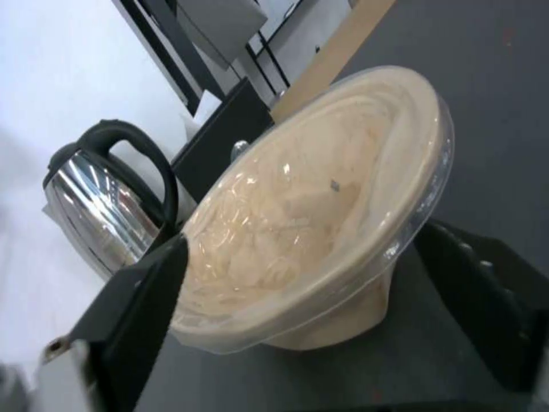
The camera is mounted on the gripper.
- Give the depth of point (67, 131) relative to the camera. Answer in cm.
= 60.1
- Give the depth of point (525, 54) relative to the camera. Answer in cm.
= 21.3
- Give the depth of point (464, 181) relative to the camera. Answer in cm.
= 17.8
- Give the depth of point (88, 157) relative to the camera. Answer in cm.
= 57.0
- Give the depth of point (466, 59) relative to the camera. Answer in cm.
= 25.9
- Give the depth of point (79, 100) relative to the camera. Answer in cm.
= 59.6
